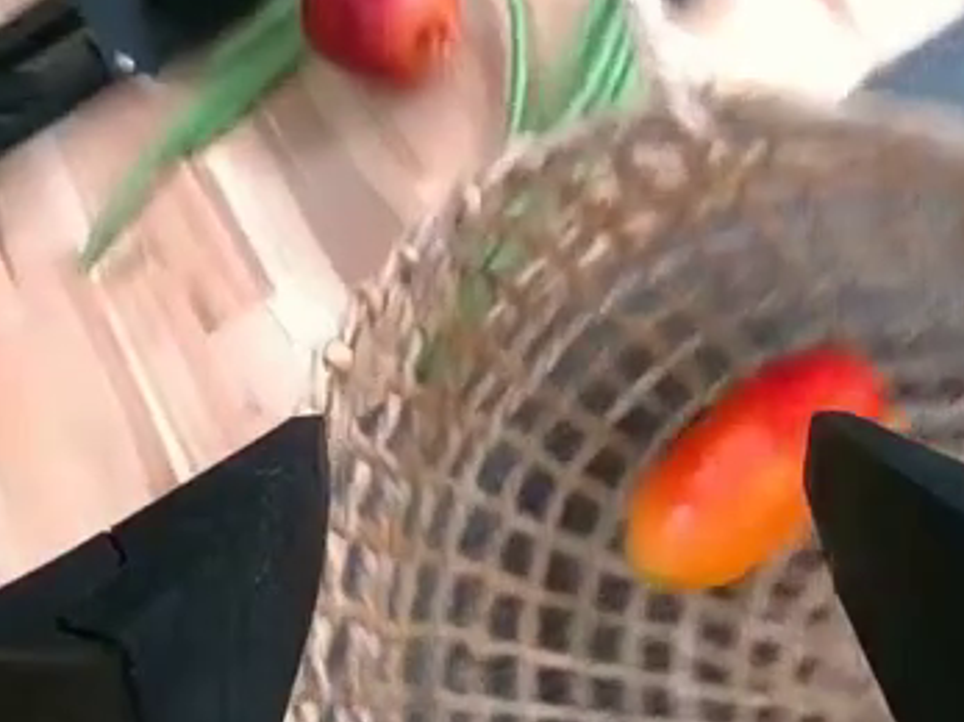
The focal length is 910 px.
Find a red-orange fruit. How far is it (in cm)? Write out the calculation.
Location: (743, 476)
Opposite edges: (640, 573), (872, 370)
Span in the image = sqrt((872 - 640)^2 + (573 - 370)^2) = 308 px
Physical span: about 11.7 cm
Distance = focal length * physical span / span in the image = 910 * 11.7 / 308 = 34.6 cm
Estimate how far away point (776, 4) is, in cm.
46.5
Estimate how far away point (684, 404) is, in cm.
38.4
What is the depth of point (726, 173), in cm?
26.8
